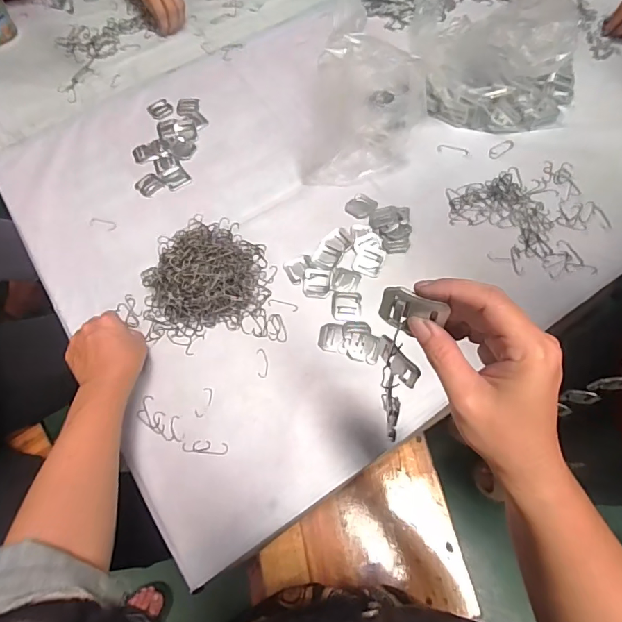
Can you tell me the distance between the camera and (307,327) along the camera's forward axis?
1.999 ft

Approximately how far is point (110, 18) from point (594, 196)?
3.370ft

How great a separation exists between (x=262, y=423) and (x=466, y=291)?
0.368 metres

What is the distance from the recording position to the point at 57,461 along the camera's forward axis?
40.5 cm

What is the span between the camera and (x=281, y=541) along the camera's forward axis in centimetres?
64.5

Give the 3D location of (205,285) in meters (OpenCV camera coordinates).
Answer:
(-0.137, -0.033, 0.588)

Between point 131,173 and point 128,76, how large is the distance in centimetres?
28.3

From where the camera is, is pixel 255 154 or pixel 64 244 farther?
pixel 255 154

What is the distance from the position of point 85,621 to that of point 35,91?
948mm

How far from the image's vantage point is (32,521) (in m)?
0.359

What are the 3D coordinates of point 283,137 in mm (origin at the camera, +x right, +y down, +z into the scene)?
(-47, -300, 777)

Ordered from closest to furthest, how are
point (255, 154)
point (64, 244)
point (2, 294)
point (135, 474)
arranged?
point (135, 474) < point (64, 244) < point (255, 154) < point (2, 294)

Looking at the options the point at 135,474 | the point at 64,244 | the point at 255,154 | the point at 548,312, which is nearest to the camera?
the point at 135,474

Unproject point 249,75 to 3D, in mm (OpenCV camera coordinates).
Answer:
(-117, -449, 859)

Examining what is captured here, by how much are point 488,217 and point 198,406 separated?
49.9 centimetres

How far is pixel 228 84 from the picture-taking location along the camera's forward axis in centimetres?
84.4

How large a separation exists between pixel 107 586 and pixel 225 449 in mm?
214

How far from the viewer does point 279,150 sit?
76.3cm

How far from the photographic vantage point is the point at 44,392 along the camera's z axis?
810 mm

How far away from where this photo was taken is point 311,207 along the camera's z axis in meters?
0.703

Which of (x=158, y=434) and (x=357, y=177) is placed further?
(x=357, y=177)

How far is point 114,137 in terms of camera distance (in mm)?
800

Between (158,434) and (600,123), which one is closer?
(158,434)
